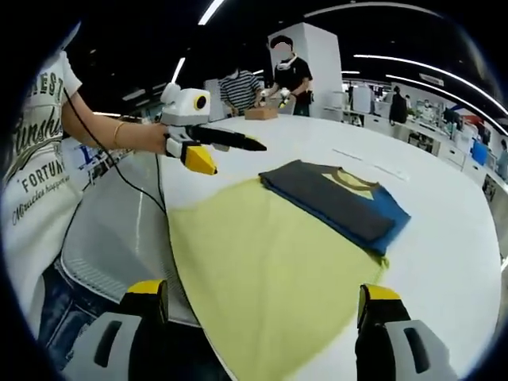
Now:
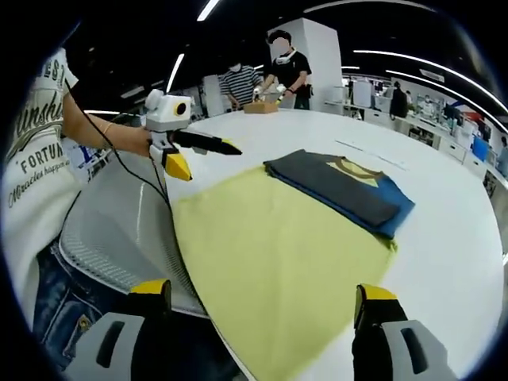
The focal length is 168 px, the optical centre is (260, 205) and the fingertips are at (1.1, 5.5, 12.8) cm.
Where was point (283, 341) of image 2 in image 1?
[271, 350]
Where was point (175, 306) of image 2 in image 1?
[170, 317]
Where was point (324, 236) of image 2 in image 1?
[314, 252]
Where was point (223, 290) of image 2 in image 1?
[215, 303]
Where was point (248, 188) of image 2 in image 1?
[243, 200]
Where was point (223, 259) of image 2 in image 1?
[216, 272]
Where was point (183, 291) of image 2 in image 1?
[177, 303]
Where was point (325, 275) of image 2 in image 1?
[315, 290]
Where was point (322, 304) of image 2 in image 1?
[312, 317]
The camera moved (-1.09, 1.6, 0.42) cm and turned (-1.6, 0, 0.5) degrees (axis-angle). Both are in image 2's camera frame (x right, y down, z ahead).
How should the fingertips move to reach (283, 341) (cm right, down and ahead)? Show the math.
Same point in image 1: (271, 350)
Lens distortion: too large to triangulate
Depth: about 12.3 cm
Right of the camera: about 2.2 cm
Down from the camera: about 13.2 cm
Offset = (right, down, depth) - fingertips = (2.2, 13.2, 12.3) - (1.1, 5.5, 12.8) = (1.1, 7.7, -0.5) cm
Between the fingers? no
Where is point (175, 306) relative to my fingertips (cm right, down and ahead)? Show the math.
Same point in image 1: (170, 317)
Lens distortion: too large to triangulate
Depth: about 13.8 cm
Right of the camera: about -9.1 cm
Down from the camera: about 10.8 cm
Offset = (right, down, depth) - fingertips = (-9.1, 10.8, 13.8) - (1.1, 5.5, 12.8) = (-10.2, 5.3, 1.0) cm
Between the fingers? no
